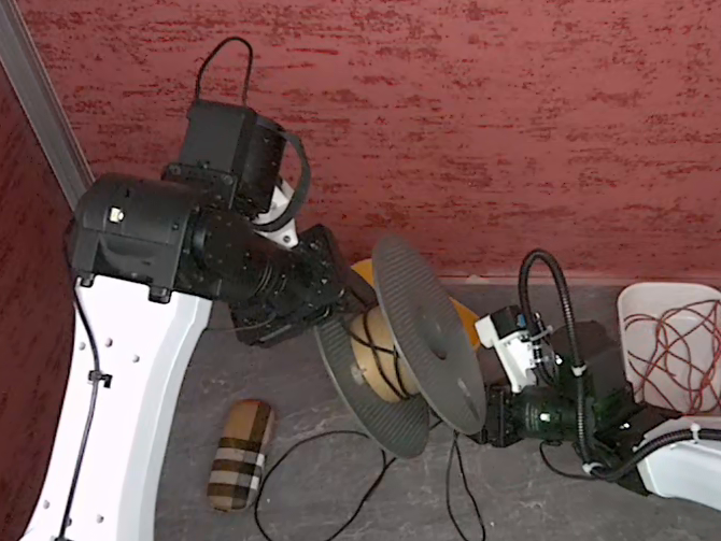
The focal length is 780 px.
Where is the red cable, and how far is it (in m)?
(693, 335), 1.164 m
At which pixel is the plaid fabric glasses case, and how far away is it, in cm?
(246, 428), 101.8 cm
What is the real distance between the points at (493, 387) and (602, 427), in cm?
13.0
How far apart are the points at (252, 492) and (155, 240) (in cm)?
59.5
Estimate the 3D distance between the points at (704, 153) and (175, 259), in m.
0.836
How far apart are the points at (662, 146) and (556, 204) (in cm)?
17.1
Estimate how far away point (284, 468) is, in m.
1.029
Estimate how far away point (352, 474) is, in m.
1.022
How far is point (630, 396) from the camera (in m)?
0.766
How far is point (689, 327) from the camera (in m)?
1.175
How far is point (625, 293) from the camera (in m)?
1.139
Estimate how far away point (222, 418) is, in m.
1.051
